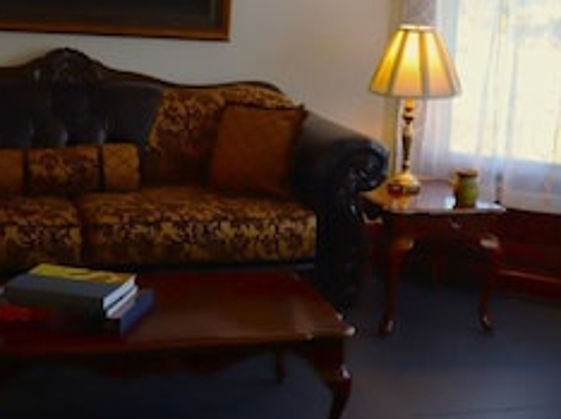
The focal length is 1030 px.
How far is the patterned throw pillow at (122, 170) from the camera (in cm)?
426.6
